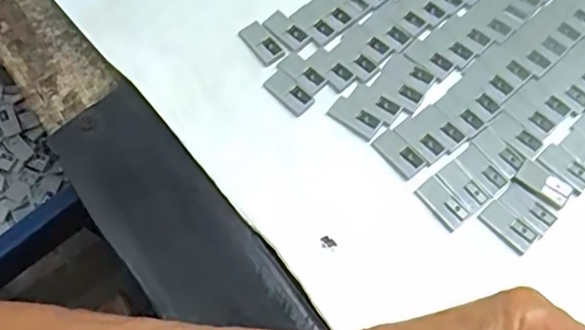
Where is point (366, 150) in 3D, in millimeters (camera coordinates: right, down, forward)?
(39, -7, 293)

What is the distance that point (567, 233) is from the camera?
0.899ft

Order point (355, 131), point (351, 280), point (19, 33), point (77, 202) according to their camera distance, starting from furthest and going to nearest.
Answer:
1. point (77, 202)
2. point (19, 33)
3. point (355, 131)
4. point (351, 280)

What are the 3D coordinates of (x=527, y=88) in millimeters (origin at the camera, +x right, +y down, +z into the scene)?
(127, -41, 301)

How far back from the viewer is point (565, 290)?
265 mm

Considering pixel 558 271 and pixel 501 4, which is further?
pixel 501 4

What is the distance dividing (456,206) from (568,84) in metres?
0.095

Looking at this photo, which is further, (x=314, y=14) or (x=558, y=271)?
(x=314, y=14)

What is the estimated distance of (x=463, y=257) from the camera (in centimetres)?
27.3

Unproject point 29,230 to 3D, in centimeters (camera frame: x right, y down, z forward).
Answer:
(-18.7, 4.7, 39.5)

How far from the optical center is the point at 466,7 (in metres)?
0.322

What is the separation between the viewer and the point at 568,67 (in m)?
0.305

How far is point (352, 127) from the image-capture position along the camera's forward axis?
297mm

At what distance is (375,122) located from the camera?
29.7cm

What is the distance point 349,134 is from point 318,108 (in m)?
0.022

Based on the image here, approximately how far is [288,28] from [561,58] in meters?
0.153

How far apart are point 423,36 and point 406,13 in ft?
0.058

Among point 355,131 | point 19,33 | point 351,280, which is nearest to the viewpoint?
point 351,280

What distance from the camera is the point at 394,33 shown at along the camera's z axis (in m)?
0.315

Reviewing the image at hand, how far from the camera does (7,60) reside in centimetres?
32.4

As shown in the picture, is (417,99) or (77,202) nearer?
(417,99)

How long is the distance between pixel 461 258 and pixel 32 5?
11.32 inches

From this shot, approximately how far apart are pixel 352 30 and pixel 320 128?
6.3cm
